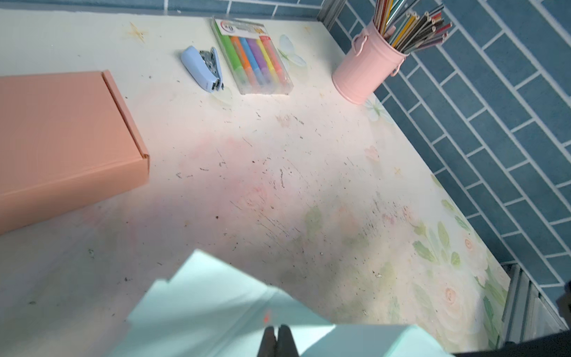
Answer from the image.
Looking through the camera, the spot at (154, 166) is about 26.3 cm away.
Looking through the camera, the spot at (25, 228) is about 18.6 cm away.
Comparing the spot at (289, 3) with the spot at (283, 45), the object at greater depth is the spot at (289, 3).
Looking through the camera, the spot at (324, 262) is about 31.0 cm away.
